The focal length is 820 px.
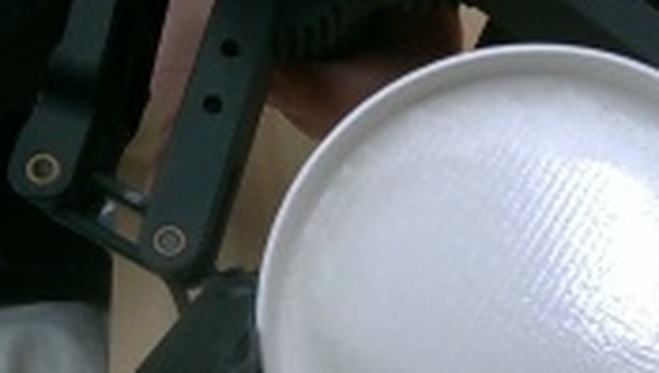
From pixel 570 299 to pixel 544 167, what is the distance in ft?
0.046

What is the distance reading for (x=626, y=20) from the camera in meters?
0.150

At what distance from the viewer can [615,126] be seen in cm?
8.3

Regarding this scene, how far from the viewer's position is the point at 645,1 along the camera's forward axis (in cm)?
15.3

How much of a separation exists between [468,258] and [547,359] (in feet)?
0.043

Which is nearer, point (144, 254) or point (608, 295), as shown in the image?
point (608, 295)

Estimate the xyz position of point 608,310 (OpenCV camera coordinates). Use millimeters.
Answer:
(28, 12, 79)

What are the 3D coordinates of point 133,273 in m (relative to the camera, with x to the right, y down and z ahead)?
(-0.076, 0.035, 0.341)

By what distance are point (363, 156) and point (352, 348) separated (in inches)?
0.80

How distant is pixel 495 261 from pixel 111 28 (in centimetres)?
8.5

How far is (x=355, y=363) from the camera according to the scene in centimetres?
8.3

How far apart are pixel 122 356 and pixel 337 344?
0.248 meters

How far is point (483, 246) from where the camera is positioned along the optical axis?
0.083m

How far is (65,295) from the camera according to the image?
0.380m

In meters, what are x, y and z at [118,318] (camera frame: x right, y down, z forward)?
(-0.080, 0.052, 0.329)

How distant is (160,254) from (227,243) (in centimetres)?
19.5

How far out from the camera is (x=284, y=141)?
1.174 ft

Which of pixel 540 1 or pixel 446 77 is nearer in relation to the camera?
pixel 446 77

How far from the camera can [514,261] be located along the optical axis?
0.270ft

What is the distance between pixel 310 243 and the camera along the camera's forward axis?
0.088 meters
